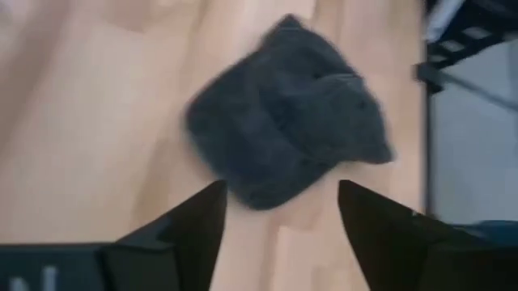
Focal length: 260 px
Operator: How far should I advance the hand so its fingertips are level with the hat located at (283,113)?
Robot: 0.147m
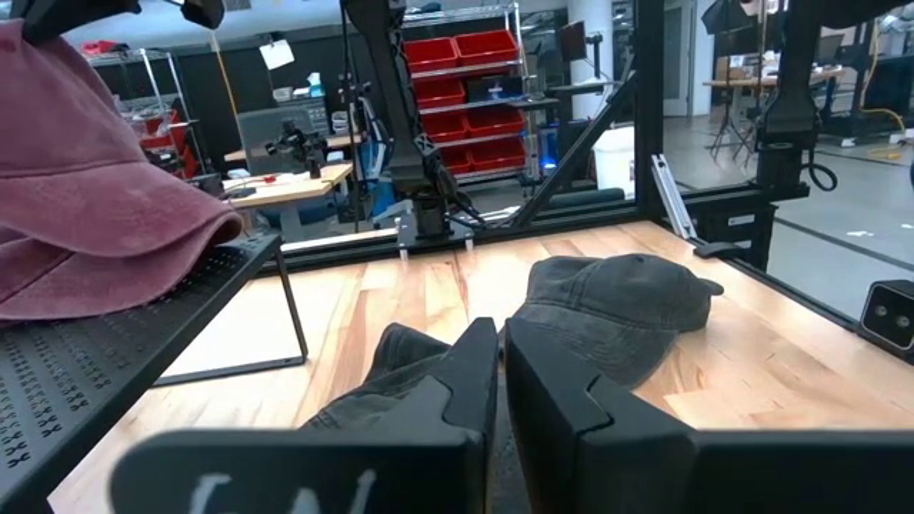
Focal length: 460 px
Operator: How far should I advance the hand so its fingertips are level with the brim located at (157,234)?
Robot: 0.203m
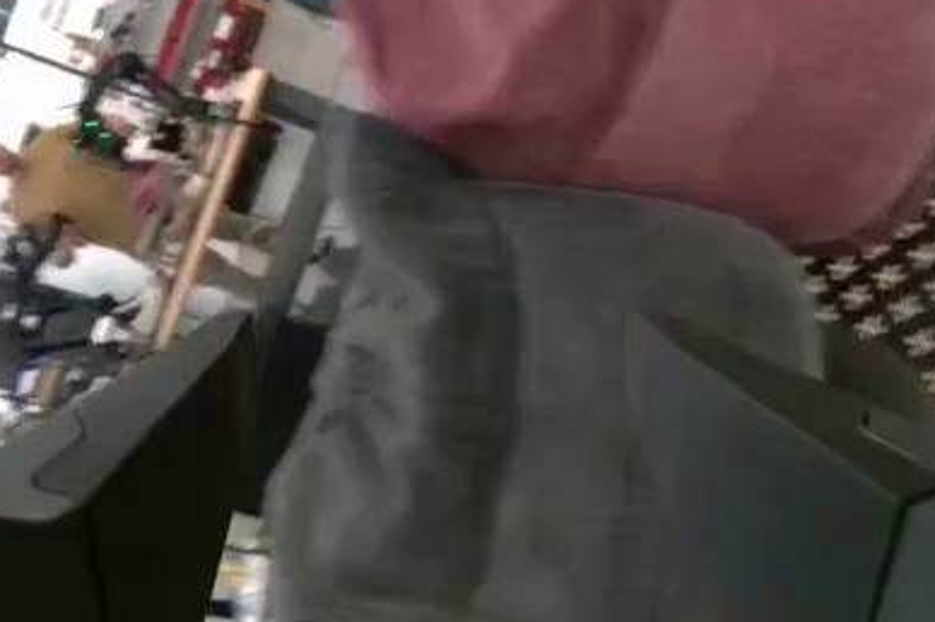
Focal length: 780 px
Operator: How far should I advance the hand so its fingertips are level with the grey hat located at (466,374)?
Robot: 0.098m
